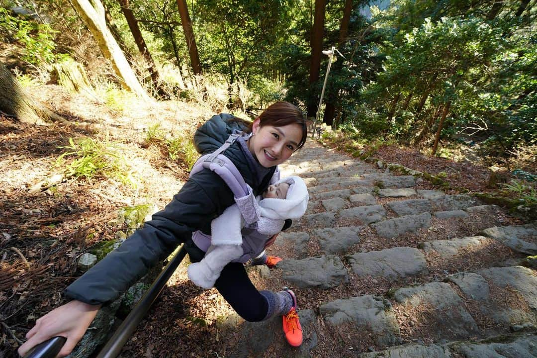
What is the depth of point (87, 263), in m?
1.455
